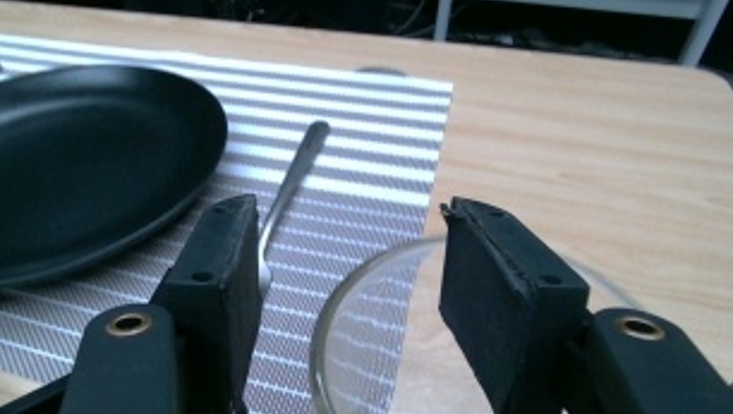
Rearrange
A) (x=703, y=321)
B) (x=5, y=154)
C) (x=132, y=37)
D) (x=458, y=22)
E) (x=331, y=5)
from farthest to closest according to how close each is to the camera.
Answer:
(x=458, y=22)
(x=331, y=5)
(x=132, y=37)
(x=5, y=154)
(x=703, y=321)

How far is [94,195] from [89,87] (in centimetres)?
11.3

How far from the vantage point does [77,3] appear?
1.360 metres

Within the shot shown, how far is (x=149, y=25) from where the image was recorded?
0.483m

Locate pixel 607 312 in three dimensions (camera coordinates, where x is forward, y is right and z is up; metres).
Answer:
(0.077, 0.034, -0.015)

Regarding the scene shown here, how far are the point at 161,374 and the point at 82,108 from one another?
338 mm

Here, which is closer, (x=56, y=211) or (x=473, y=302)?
(x=473, y=302)

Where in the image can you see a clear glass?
(425, 412)

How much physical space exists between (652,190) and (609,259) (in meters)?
0.071

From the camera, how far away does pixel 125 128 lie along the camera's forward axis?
323 mm

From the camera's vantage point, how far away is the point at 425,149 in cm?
33.3

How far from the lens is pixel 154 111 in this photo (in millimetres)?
332

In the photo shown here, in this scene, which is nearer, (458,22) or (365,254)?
(365,254)

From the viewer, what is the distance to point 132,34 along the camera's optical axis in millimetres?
465

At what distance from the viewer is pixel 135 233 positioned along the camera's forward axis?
0.228 m

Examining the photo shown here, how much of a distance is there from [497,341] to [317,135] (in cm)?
26.3

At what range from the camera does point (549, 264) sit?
0.271ft

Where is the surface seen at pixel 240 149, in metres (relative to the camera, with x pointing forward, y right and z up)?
(0.325, -0.080, 0.037)
